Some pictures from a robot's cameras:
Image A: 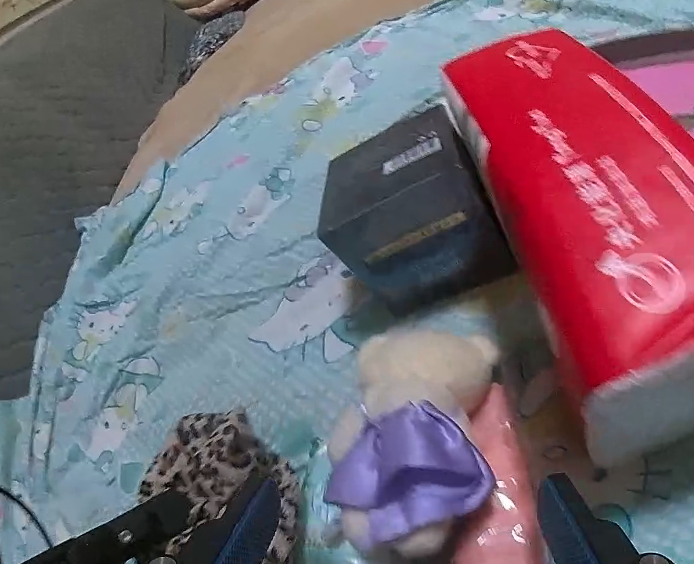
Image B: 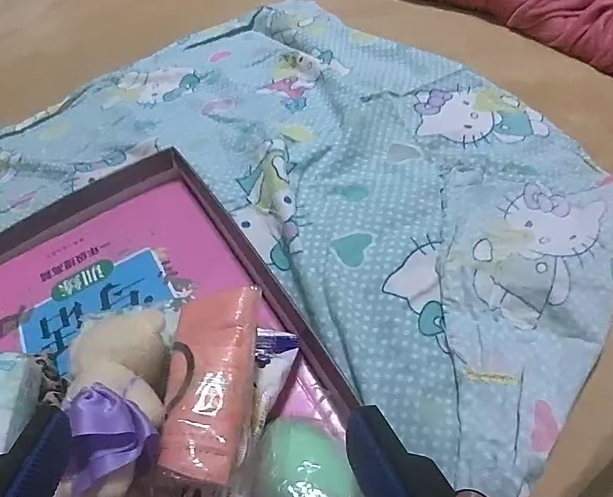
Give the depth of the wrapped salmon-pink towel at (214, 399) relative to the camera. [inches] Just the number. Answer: 7.0
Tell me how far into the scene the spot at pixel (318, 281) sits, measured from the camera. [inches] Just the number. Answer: 10.9
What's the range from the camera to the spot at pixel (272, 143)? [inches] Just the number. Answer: 13.4
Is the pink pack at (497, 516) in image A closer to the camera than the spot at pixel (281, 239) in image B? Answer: yep
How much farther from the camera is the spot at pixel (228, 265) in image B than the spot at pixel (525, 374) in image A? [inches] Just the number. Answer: 5.0
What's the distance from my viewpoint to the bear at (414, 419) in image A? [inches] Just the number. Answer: 5.1
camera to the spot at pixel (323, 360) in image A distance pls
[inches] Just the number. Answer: 9.4
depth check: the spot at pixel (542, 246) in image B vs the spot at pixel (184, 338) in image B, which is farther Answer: spot at pixel (542, 246) in image B
